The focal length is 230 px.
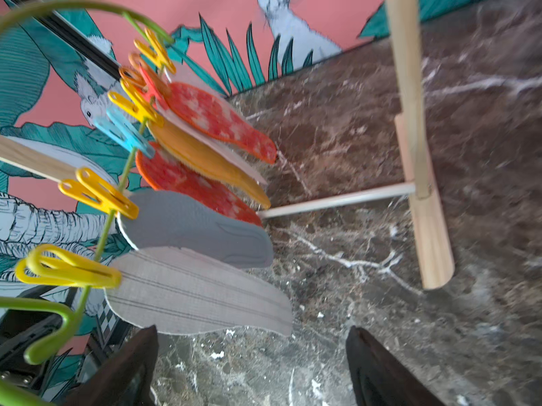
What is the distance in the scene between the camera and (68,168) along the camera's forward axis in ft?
1.039

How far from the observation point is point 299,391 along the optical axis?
305 millimetres

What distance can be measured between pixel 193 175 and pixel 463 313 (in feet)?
1.100

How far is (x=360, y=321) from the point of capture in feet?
0.980

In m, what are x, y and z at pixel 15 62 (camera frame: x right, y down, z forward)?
(-0.627, -0.322, 0.505)

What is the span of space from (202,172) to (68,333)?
0.199m

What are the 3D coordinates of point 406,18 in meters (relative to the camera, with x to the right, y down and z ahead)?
(0.067, -0.086, 0.123)

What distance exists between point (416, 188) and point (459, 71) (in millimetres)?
187

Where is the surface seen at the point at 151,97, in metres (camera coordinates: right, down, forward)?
(-0.138, -0.113, 0.251)

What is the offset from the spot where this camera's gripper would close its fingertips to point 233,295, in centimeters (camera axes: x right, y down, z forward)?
(-3.2, 3.9, 14.4)

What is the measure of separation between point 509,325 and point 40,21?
3.359ft

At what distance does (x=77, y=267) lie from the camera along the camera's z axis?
139 mm

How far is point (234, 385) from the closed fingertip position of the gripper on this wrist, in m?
0.345

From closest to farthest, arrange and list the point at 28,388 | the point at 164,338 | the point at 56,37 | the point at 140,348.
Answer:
the point at 140,348 → the point at 28,388 → the point at 164,338 → the point at 56,37

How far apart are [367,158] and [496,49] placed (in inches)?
7.55

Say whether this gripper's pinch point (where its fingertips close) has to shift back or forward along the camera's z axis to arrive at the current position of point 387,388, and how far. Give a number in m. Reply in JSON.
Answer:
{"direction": "back", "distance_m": 0.023}

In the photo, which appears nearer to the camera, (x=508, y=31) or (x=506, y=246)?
(x=506, y=246)

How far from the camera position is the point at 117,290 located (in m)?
0.161

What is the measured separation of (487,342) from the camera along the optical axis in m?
0.240

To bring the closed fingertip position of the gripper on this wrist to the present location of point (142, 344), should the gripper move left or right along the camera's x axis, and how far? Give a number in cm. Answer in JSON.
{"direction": "left", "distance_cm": 3.8}

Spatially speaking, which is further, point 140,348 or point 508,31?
point 508,31

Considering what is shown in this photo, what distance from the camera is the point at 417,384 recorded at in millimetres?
68

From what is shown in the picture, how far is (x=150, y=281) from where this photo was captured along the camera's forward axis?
180mm

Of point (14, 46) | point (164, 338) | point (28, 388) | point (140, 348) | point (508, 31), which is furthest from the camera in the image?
point (14, 46)

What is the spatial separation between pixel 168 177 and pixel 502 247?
36.7cm

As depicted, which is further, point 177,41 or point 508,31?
point 177,41

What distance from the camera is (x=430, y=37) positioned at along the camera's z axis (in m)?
0.387
